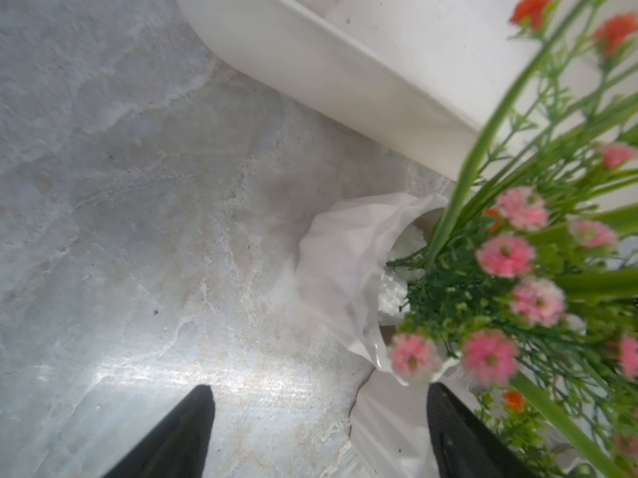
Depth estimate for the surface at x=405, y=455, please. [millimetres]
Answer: 156
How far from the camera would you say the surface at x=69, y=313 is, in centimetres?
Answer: 13.5
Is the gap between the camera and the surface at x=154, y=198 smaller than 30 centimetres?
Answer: yes
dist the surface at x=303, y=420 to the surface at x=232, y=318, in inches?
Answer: 3.6
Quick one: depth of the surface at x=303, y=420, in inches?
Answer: 7.6
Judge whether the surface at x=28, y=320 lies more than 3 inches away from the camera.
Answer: yes
